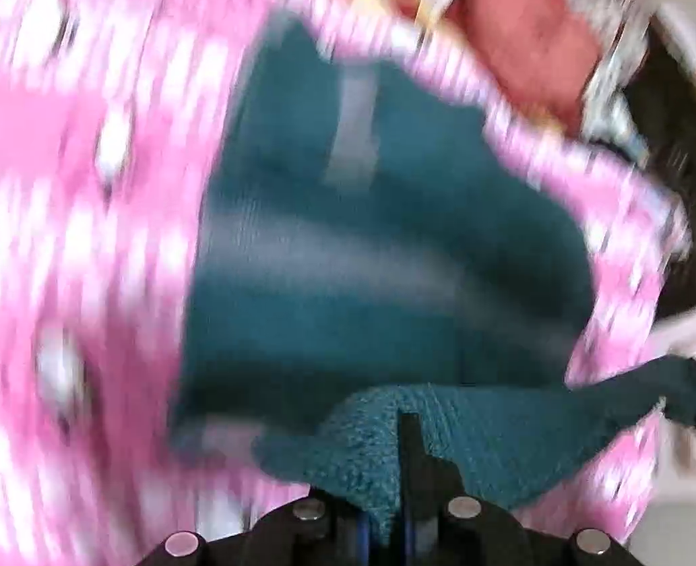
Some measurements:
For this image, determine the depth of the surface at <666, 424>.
61.3 centimetres.
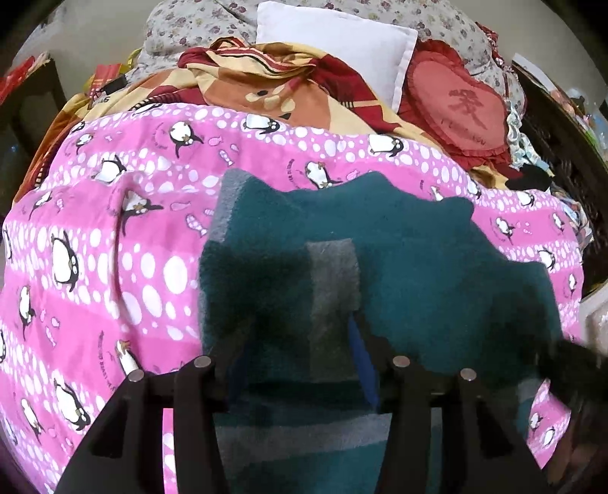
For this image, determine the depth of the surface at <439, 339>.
12.4 centimetres.
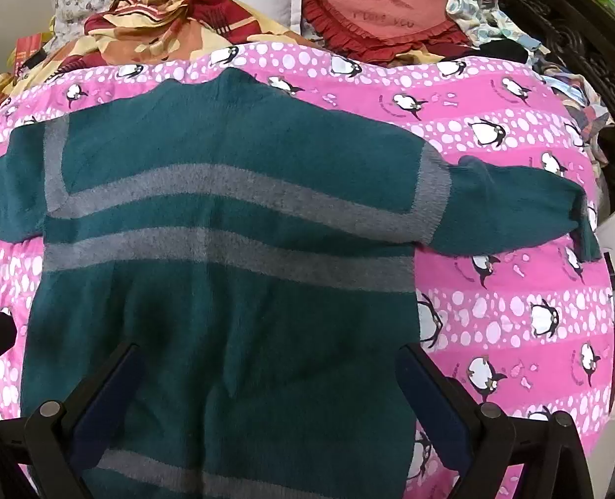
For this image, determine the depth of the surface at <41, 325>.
21.4 centimetres.
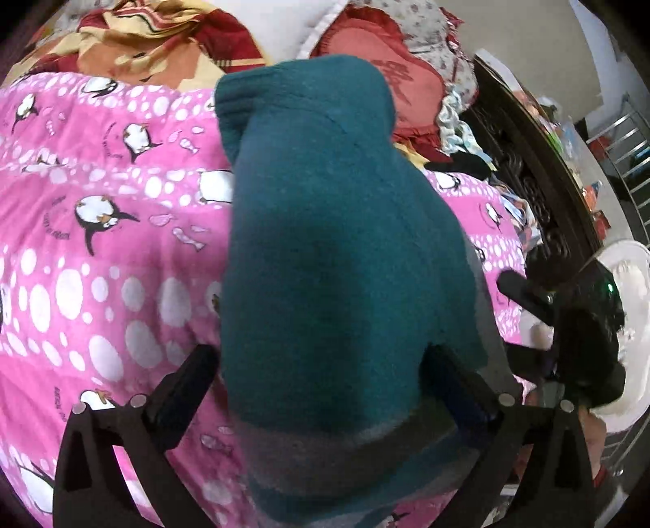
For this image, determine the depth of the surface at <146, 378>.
9.0 centimetres.
